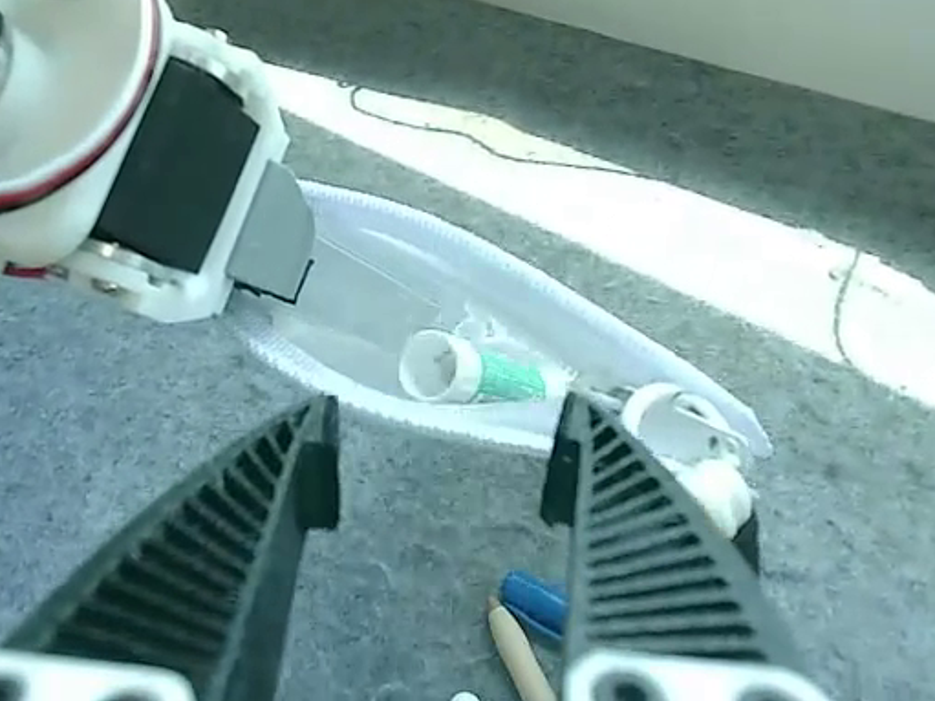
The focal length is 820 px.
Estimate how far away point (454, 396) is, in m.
0.196
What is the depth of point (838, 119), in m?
0.454
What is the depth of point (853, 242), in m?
0.396
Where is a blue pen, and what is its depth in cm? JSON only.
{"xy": [538, 603], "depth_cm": 29.8}
